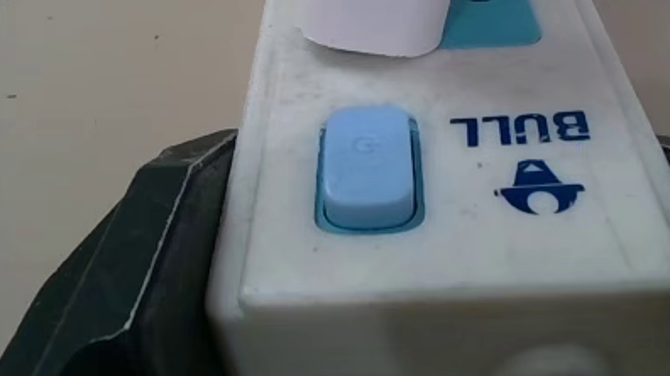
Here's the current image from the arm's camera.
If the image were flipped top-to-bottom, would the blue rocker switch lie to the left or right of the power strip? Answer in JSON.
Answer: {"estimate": "left"}
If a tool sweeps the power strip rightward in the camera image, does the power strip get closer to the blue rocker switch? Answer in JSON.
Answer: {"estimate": "no"}
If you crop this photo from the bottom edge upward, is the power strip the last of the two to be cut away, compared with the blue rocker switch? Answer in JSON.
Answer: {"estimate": "no"}
